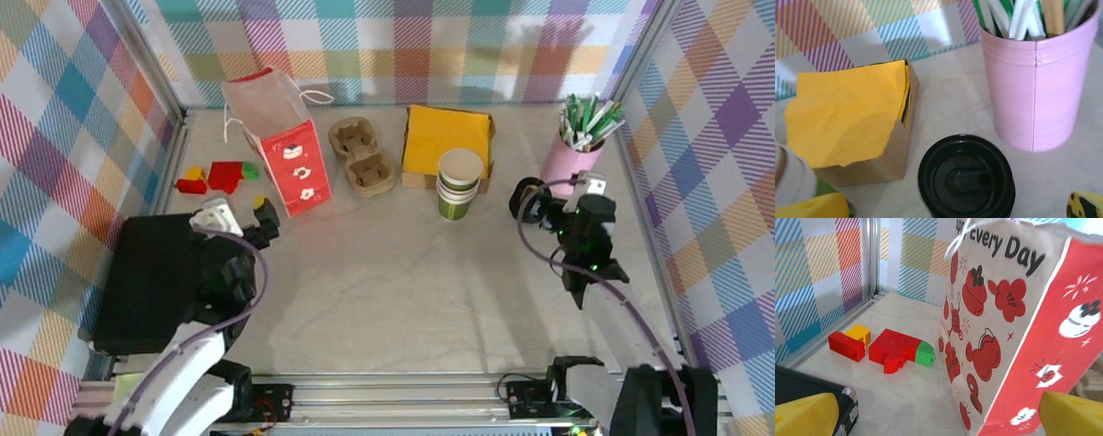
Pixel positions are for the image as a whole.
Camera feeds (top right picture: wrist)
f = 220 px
What forward advance puts the fingertips level with the pink cup located at (1040, 81)? Tell me briefly.
Roughly 12 cm ahead of the tips.
For the black lid located at (966, 183), what's the left/right correction for the gripper? Answer in a sentence.
It's 1 cm right.
my fingertips and the napkin box located at (854, 125): how far apart? Tell me briefly.
roughly 29 cm
Looking at the gripper, is the pink cup located at (1040, 81) off to its left or its right? Tell me briefly.
Confirmed: right.
How far in front of the end effector tip, along its axis, is the black lid located at (966, 183)? Tell me briefly.
Something like 11 cm.
